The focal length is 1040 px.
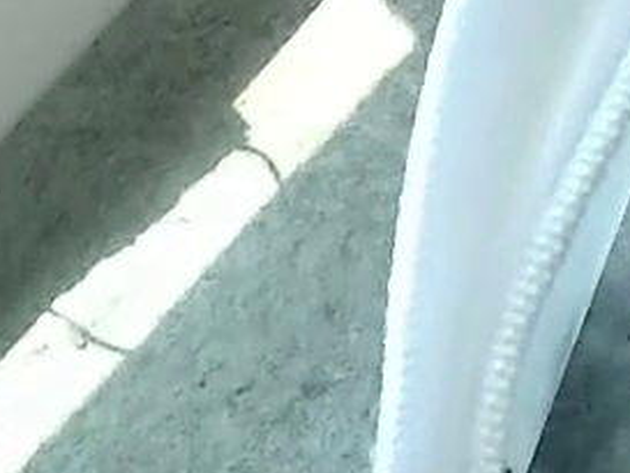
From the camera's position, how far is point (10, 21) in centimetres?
48.2

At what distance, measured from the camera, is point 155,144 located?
44.9 centimetres

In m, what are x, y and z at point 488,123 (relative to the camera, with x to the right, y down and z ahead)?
(0.016, -0.011, 0.098)

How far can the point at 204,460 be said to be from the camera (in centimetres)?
35.0

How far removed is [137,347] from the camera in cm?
39.2

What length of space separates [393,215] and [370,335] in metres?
0.048

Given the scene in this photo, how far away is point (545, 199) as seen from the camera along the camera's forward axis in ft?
0.330

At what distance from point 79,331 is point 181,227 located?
0.181 ft

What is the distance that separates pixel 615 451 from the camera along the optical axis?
0.285 m

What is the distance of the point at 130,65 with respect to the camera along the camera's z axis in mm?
484

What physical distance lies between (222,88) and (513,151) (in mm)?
357

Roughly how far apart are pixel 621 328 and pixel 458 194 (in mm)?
222

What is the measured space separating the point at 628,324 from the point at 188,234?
0.591 feet

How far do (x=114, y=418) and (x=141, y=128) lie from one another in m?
0.136

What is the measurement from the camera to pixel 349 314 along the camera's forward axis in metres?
0.355

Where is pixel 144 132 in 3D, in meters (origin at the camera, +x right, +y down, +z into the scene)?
(-0.070, -0.043, 0.455)

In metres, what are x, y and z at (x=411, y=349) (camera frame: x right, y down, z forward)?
(0.010, 0.011, 0.105)

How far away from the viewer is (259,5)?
0.465 m
